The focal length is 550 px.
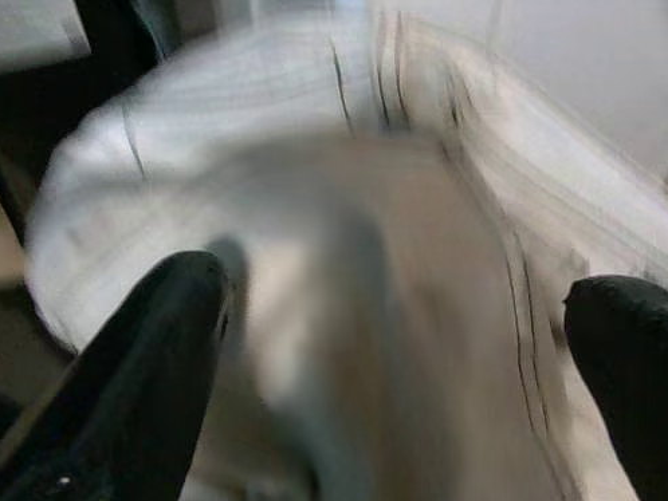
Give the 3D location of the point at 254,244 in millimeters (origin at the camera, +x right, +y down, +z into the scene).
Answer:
(-20, -2, 138)

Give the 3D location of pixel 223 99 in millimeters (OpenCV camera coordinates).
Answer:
(-37, -51, 183)

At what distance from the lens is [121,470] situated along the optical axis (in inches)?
2.45

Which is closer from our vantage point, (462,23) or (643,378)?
(643,378)

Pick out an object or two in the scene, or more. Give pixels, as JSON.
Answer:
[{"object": "white denim", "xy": [370, 328]}]

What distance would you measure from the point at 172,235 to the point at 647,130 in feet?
0.89

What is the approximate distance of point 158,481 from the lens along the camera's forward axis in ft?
0.23

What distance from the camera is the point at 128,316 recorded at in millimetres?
77

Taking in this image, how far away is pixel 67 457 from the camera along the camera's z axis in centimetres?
5.7

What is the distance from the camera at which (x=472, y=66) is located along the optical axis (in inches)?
8.25

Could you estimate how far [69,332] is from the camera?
141 mm

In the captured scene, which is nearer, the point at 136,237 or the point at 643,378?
the point at 643,378

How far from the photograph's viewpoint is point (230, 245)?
5.35 inches

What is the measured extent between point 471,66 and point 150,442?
0.19 m

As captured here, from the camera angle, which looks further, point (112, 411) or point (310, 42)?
point (310, 42)

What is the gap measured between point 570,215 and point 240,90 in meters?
0.13

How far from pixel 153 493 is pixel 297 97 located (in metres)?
0.14

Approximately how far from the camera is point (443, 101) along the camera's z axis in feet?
0.61
